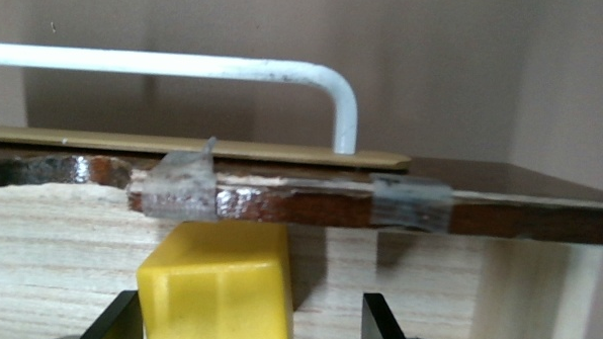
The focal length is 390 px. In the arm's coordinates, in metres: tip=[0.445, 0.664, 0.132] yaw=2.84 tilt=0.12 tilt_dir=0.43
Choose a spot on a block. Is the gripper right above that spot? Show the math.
Block: at (219, 323)
Where the gripper would land: (256, 304)
Offset right in the image ~ -0.007 m
Offset up in the image ~ 0.013 m, ignoring height (the point only appears below the landing spot because of the viewpoint)
Image right, in the arm's axes = (cos(yaw), sin(yaw)) = (cos(2.84), sin(2.84)) = (-0.955, 0.297)
Image up, in the arm's axes = (-sin(yaw), cos(yaw)) = (-0.297, -0.955)
Move = offset right * image right + offset up * image up = -0.007 * (-0.955, 0.297) + 0.013 * (-0.297, -0.955) = (0.003, -0.014) m
New position = tip + move = (0.445, 0.664) + (0.003, -0.014) = (0.448, 0.650) m
Distance to move = sqrt(0.003**2 + (-0.014)**2) = 0.014 m
Lined up (within 0.02 m)? 0.014 < 0.02, so yes
